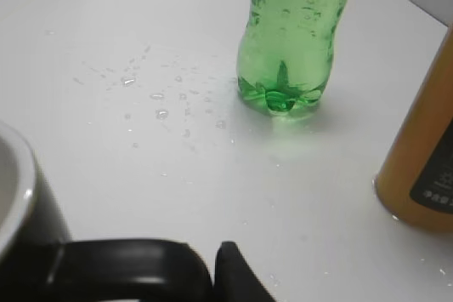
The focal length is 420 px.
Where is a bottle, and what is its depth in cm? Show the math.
Position in the image: (285, 63)
Edge pixels: (242, 41), (331, 61)
Span in pixels = √((331 − 242)² + (61 − 41)²) = 91 px
Real span ≈ 5.6 cm
Distance from the camera = focal length × real span ÷ span in pixels = 420 × 5.6 ÷ 91 = 25.8 cm
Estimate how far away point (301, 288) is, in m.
0.176
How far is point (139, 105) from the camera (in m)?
0.272
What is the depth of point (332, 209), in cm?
21.2
